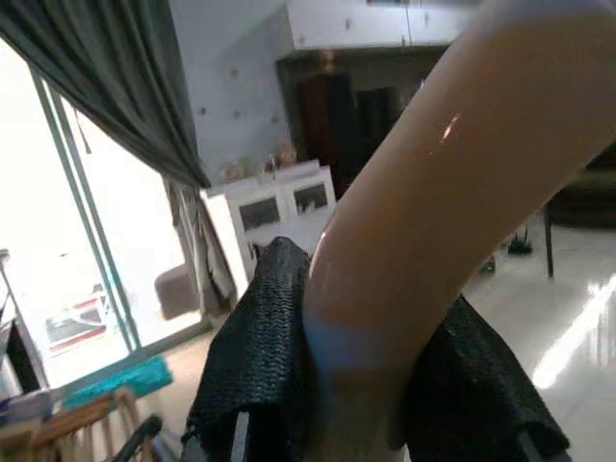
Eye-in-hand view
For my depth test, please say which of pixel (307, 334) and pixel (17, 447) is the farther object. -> pixel (17, 447)
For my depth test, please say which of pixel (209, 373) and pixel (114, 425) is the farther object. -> pixel (114, 425)
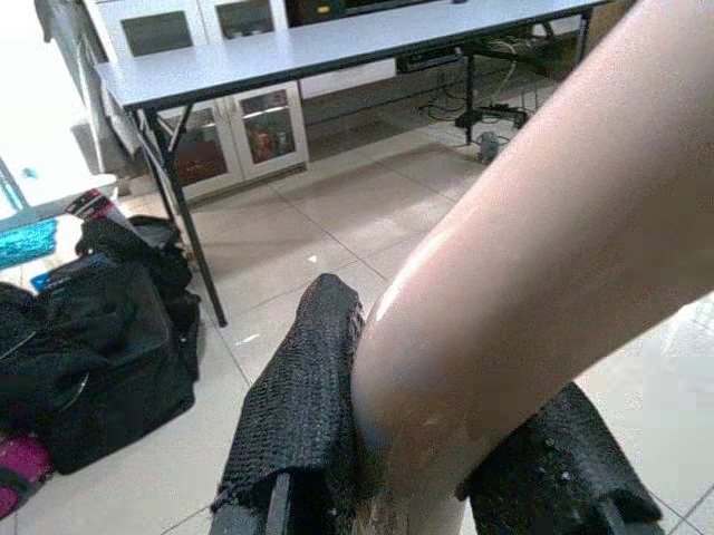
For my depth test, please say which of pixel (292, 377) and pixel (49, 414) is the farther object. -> pixel (49, 414)
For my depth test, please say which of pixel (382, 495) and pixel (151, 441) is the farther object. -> pixel (151, 441)
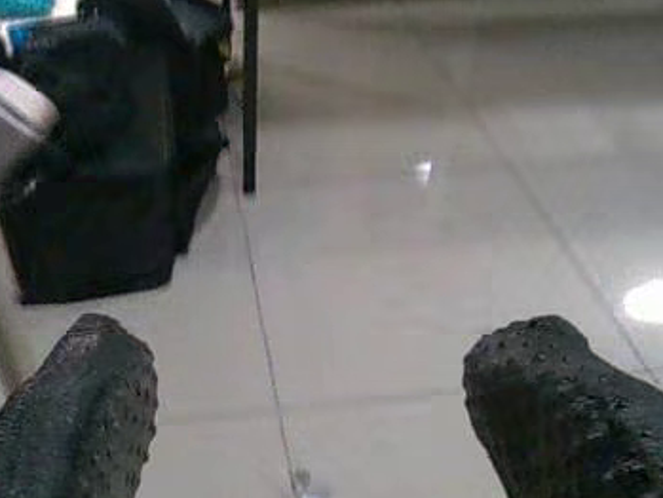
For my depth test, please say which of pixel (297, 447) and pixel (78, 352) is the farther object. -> pixel (297, 447)
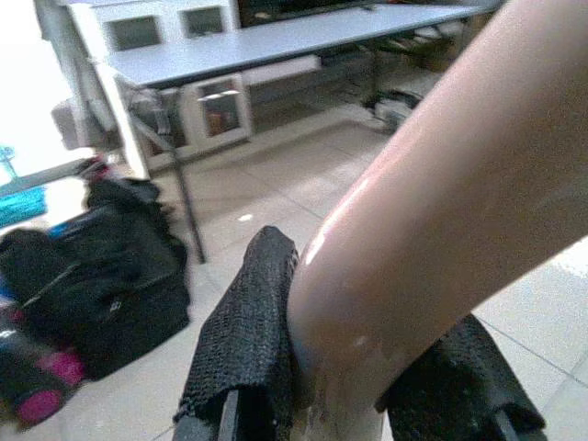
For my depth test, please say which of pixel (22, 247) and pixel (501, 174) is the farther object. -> pixel (22, 247)
